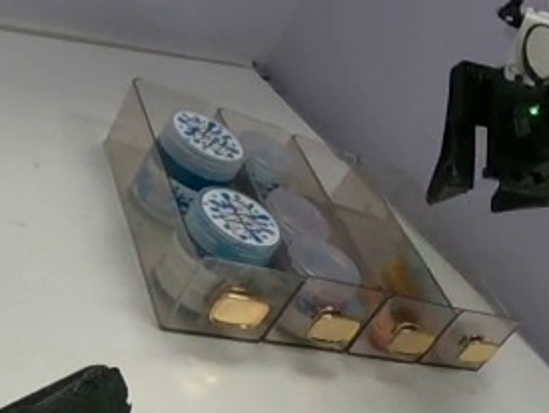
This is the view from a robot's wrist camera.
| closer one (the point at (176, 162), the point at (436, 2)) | point at (176, 162) |
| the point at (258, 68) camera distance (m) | 1.044 |
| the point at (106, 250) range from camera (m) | 0.555 |
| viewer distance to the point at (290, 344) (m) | 0.563 |
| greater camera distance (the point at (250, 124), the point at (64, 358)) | point at (250, 124) |
